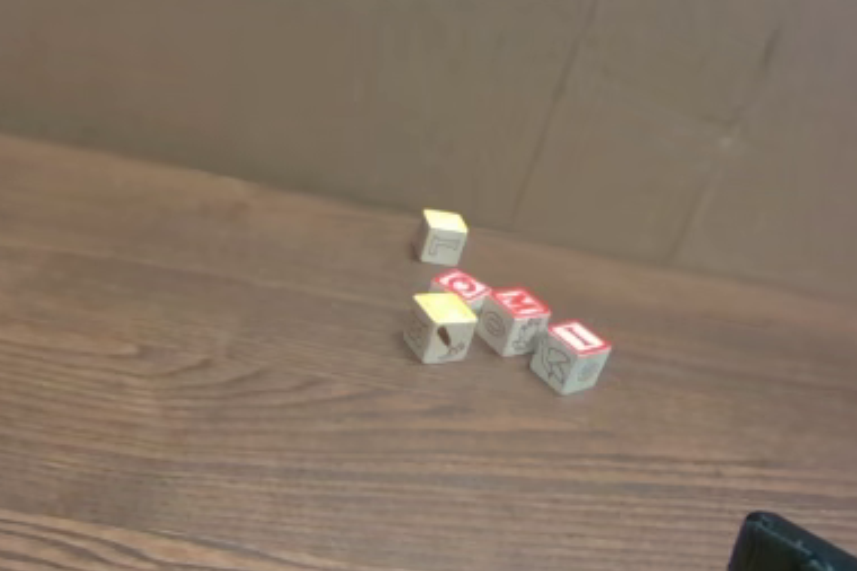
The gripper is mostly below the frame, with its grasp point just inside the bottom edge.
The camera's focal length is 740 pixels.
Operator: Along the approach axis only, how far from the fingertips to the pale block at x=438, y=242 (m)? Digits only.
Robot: 0.423
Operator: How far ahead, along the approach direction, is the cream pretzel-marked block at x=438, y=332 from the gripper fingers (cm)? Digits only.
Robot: 29.7
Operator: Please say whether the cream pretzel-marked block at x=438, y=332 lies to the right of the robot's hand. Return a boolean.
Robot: True
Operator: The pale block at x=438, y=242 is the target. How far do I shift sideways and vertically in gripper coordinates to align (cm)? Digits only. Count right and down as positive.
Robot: [7.4, 12.9]
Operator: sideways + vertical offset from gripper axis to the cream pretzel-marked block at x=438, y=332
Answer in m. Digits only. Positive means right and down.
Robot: [0.059, 0.133]
